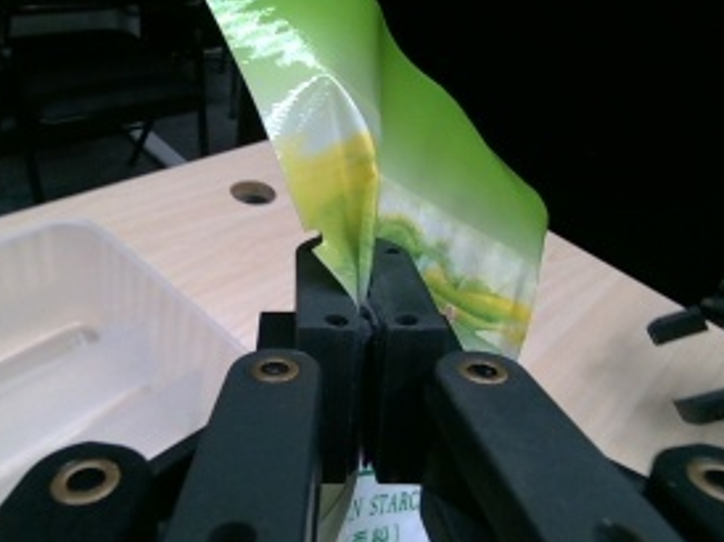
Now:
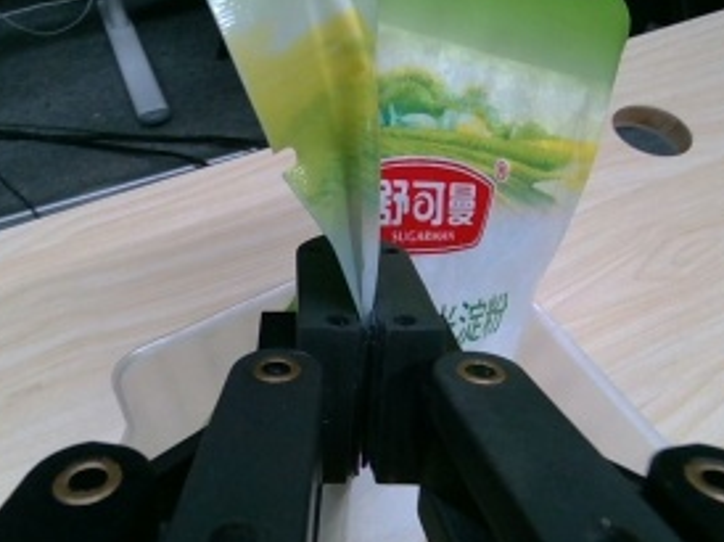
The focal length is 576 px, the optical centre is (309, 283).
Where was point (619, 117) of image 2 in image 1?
[235, 187]
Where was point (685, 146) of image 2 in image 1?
[273, 199]
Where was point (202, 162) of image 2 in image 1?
out of view
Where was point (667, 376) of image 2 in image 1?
[245, 307]
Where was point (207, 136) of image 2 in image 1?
out of view
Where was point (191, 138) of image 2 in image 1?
out of view
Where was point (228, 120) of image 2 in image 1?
out of view
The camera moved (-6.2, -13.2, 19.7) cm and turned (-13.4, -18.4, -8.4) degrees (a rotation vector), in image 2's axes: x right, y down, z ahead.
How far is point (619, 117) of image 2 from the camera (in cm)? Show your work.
In image 1: (235, 187)
Lens distortion: small
Corrected for the turn = (235, 187) rotated by (13.4, 18.4, 8.4) degrees = (450, 40)
Parallax in x = 450 − 619 = -169 px
Pixels from centre = 450 − 309 = 141 px
Depth = (focal length × move right − pixels from centre × move ahead) ÷ parallax = (576 × (-6.2) − 141 × 19.7) ÷ (-169) = (-3571.2 − 2777.7) ÷ (-169) = -6348.9 ÷ (-169) = 37.6 cm
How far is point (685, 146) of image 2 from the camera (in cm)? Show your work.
In image 1: (273, 199)
Lens distortion: small
Corrected for the turn = (273, 199) rotated by (13.4, 18.4, 8.4) degrees = (491, 57)
Parallax in x = 491 − 685 = -194 px
Pixels from centre = 491 − 309 = 182 px
Depth = (focal length × move right − pixels from centre × move ahead) ÷ parallax = (576 × (-6.2) − 182 × 19.7) ÷ (-194) = (-3571.2 − 3585.4) ÷ (-194) = -7156.6 ÷ (-194) = 36.9 cm
